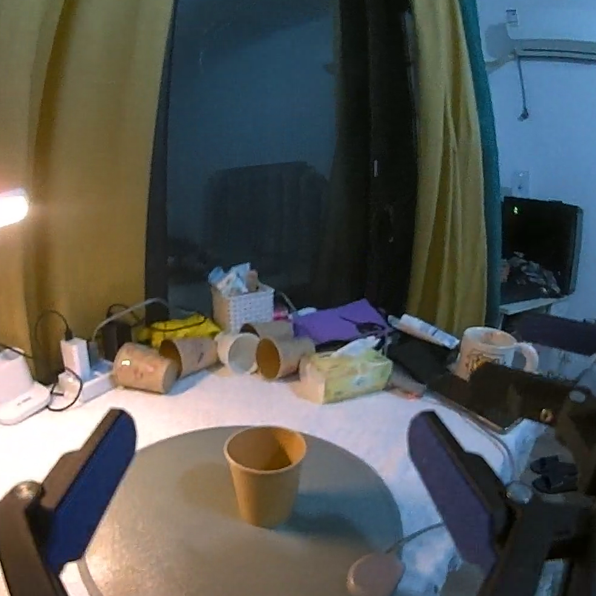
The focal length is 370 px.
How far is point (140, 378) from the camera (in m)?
0.54
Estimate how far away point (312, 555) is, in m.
0.27
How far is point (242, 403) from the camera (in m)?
0.54
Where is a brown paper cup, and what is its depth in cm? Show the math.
Position in the image: (142, 367)
Edge pixels: (140, 389), (151, 348)
Span in the image = √((151 - 140)² + (389 - 348)²) = 42 px
Real span ≈ 6.7 cm
Depth = focal length · real span / span in the image = 370 · 6.7 / 42 = 59.0 cm
